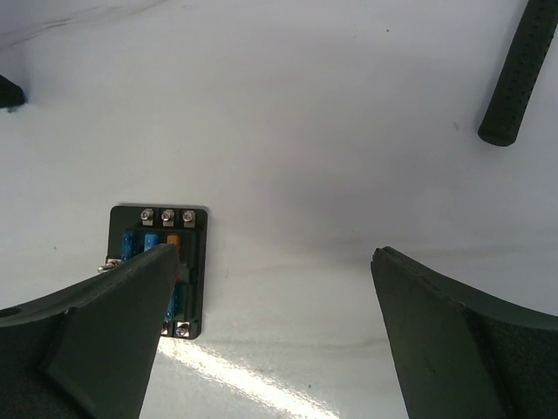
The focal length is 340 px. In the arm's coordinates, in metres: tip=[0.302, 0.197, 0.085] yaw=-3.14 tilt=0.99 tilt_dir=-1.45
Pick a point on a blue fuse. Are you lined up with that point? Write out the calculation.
Blue fuse: at (128, 237)
Where the gripper would land if it went straight down: (293, 251)
Error right in the picture: about -0.099 m
Error up in the picture: about 0.008 m
Picture right, in the arm's axes = (cos(yaw), sin(yaw)) = (cos(-3.14), sin(-3.14)) = (-1.000, -0.002)
Picture up, in the arm's axes = (-sin(yaw), cos(yaw)) = (0.002, -1.000)
Move = error right * picture right + error up * picture up = -0.099 * (-1.000, -0.002) + 0.008 * (0.002, -1.000) = (0.099, -0.008) m
Goal = tip + move = (0.302, 0.197) + (0.099, -0.008) = (0.401, 0.189) m
Distance to move = sqrt(0.099^2 + (-0.008)^2) = 0.099 m
Lined up (within 0.02 m)? 0.099 >= 0.02, so no
